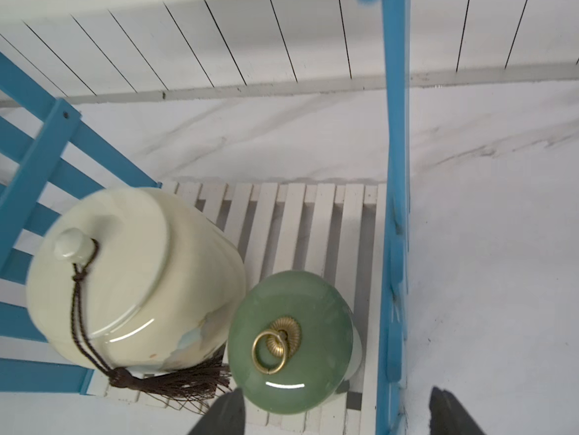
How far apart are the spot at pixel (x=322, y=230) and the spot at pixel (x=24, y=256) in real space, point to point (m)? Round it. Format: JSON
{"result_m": 0.24}
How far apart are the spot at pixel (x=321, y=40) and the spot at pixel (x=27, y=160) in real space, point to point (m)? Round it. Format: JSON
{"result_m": 0.31}
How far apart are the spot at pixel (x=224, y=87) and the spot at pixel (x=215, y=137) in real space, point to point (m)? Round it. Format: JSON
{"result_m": 0.09}
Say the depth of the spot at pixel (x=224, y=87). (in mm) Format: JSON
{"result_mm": 486}
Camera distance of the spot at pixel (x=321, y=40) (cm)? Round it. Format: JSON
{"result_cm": 41}
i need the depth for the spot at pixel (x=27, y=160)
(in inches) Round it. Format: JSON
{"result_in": 11}
